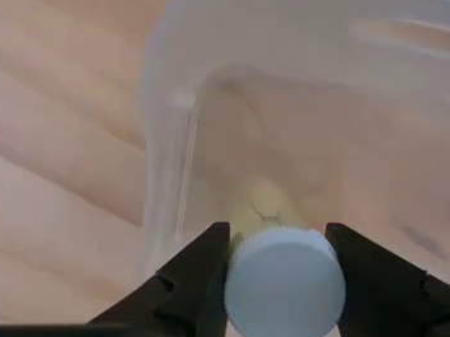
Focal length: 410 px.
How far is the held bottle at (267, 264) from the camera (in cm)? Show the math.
True span ≈ 2.4 cm
Opposite edges: (229, 264), (338, 264)
Span in pixels = 338 − 229 = 109 px
Distance = focal length × true span ÷ span in pixels = 410 × 2.4 ÷ 109 = 9.0 cm
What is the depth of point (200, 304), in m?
0.065
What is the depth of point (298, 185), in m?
0.159
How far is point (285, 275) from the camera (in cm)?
8.8
